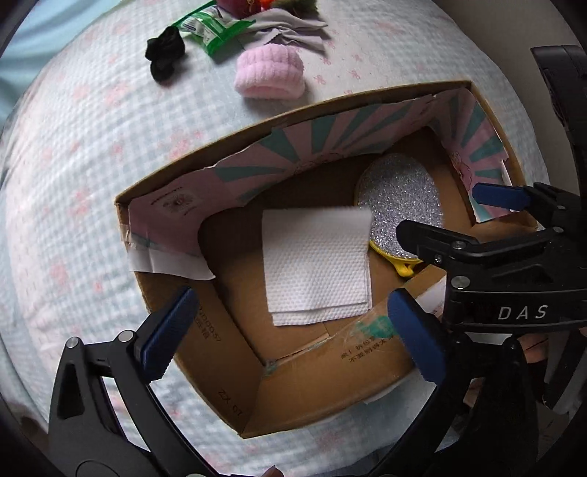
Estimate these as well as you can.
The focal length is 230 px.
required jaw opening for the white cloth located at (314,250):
96 mm
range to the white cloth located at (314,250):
199 mm
